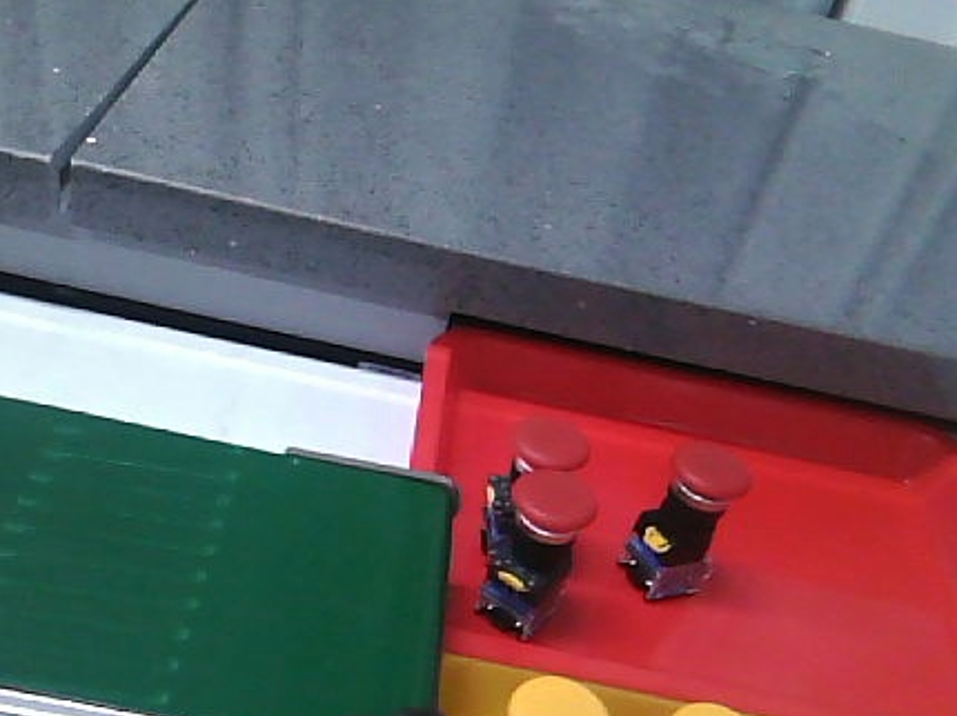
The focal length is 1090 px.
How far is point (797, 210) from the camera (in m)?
0.711
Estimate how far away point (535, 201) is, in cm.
65.5
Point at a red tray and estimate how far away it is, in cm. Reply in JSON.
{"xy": [869, 608], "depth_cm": 57.6}
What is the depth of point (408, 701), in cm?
39.3
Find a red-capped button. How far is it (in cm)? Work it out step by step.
Position in the image: (557, 505)
Edge pixels: (525, 474), (580, 529)
Apparent size = sqrt((580 - 525)**2 + (529 - 474)**2) = 78 px
Actual size ~ 3.5 cm
Depth = focal length * actual size / apparent size = 1090 * 3.5 / 78 = 48.9 cm
